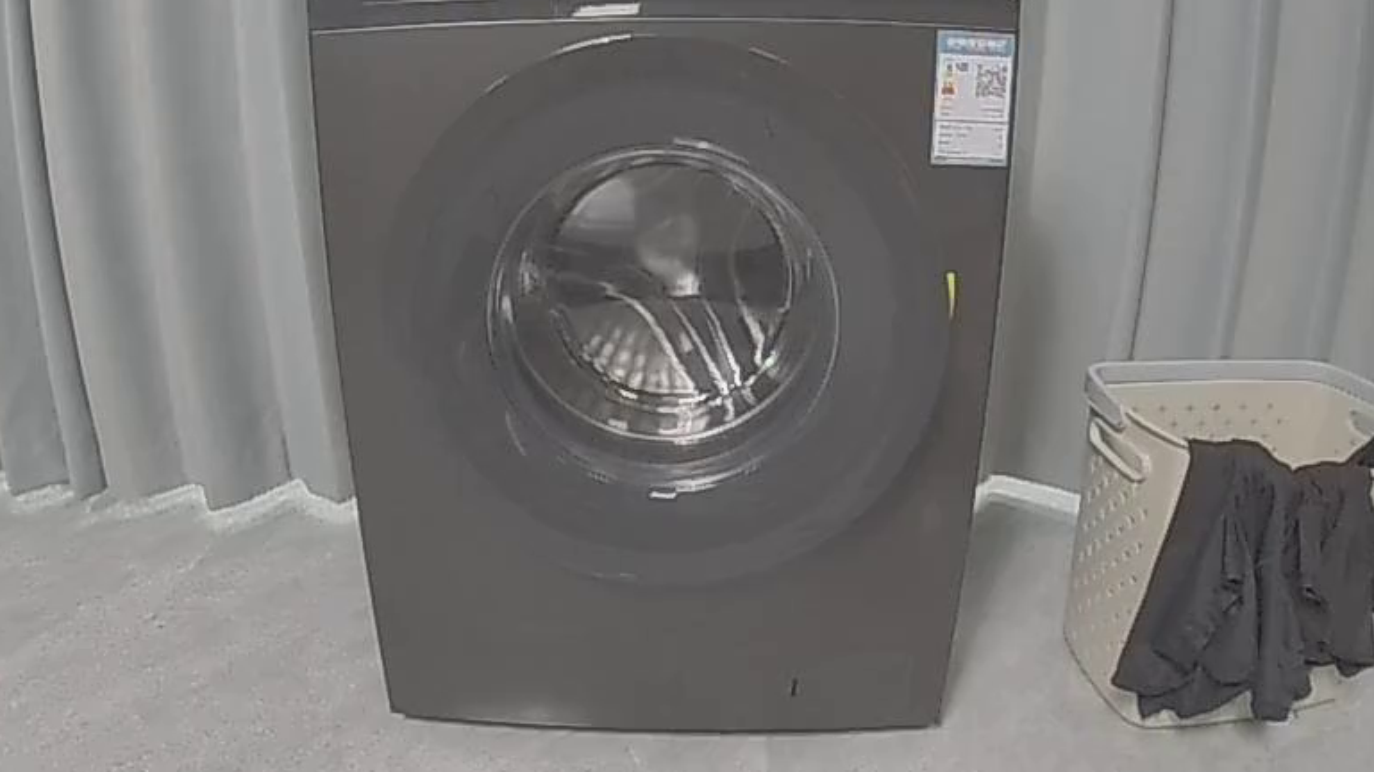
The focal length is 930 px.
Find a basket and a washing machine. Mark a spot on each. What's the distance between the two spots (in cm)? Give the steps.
Basket: at (1312, 413), depth ≈ 103.4 cm
Washing machine: at (656, 136), depth ≈ 73.8 cm
Difference across the image ≈ 86.5 cm
Depth difference = 103.4 − 73.8 = 29.6 cm
Total distance = √(difference across the image² + depth difference²) = √(86.5² + 29.6²) = 91.4 cm
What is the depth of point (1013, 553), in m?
1.30
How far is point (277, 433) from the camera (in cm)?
144.7
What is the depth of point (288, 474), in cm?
147.7
